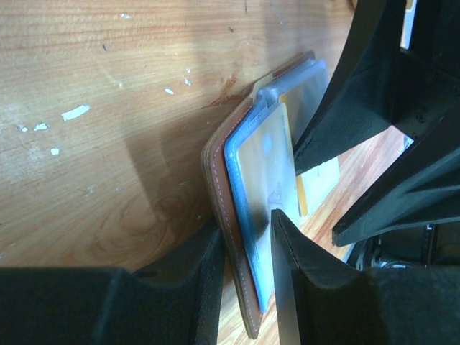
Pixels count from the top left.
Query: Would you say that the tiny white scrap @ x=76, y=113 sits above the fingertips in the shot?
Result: yes
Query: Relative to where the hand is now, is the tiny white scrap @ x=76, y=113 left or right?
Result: left
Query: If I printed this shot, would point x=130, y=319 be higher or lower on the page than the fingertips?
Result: lower
